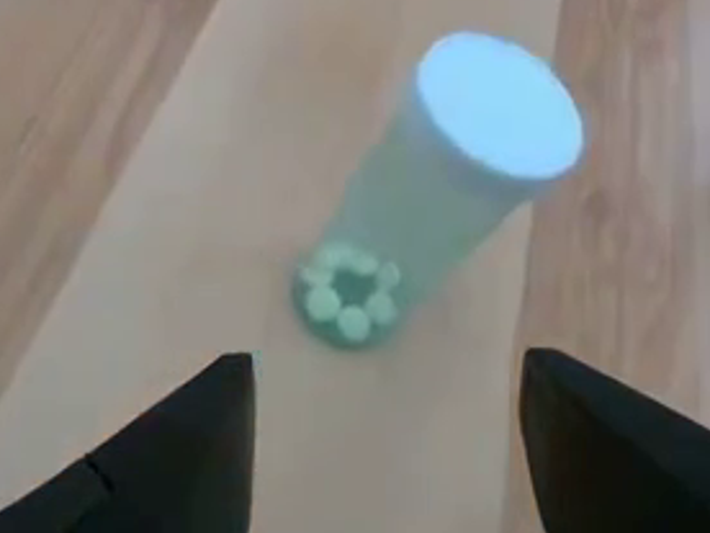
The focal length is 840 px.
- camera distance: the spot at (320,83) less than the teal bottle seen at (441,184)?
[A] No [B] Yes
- [A]
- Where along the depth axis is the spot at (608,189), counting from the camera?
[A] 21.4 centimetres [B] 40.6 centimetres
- [A]
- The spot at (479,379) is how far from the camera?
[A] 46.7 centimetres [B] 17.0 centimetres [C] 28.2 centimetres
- [B]
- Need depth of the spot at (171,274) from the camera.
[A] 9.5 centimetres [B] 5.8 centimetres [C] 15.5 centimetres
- [C]
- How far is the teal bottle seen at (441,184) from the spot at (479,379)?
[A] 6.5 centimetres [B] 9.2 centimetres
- [A]
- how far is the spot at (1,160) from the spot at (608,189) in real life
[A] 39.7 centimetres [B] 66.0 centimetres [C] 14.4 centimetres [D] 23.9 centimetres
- [C]
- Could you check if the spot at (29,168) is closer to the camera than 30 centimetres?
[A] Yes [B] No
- [A]
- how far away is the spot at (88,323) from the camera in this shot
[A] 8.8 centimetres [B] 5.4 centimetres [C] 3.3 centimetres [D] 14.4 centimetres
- [D]
